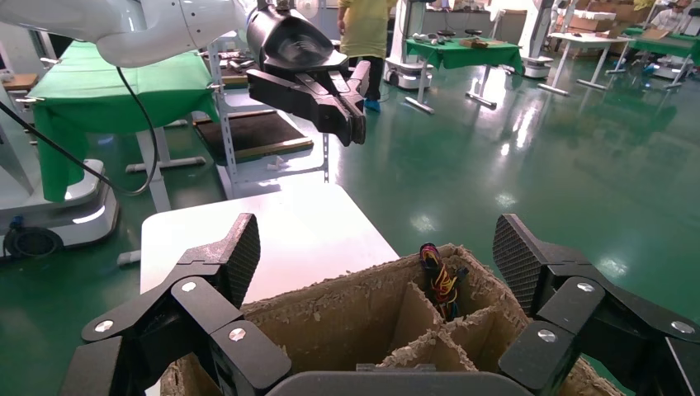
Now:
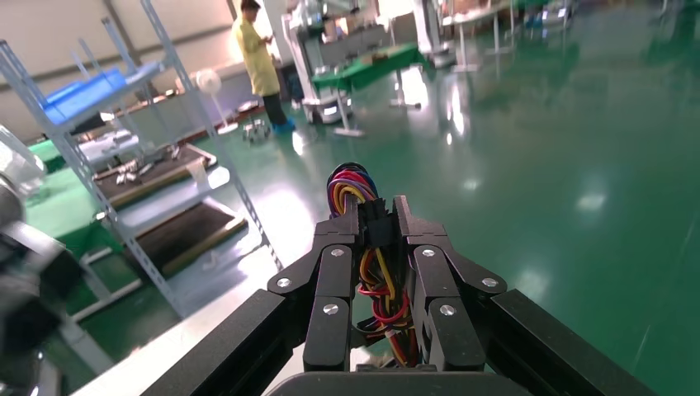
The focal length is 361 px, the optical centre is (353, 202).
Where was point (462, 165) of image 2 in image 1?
[509, 177]
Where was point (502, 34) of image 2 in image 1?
[604, 68]
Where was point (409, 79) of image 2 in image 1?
[494, 78]
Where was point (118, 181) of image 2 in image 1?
[221, 64]
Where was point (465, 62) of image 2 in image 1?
[556, 82]
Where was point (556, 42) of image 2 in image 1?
[656, 98]
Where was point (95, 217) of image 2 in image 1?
[209, 85]
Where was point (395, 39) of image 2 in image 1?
[496, 32]
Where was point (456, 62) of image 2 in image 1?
[546, 78]
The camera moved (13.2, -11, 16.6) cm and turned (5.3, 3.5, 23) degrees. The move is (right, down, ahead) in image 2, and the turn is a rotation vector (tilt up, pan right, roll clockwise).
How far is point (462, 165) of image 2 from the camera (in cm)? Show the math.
In image 1: (509, 177)
Lens distortion: small
Without the rotation = (509, 177) rotated by (-5.3, -3.5, -23) degrees = (468, 157)
Shift in y = 157 - 165 = -8 px, too small to triangulate
Estimated depth ≈ 285.8 cm
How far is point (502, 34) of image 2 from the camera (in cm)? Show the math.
In image 1: (604, 68)
Lens distortion: small
Without the rotation = (604, 68) rotated by (-5.3, -3.5, -23) degrees = (505, 32)
Shift in x = 505 - 502 = 3 px, too small to triangulate
Estimated depth ≈ 699.7 cm
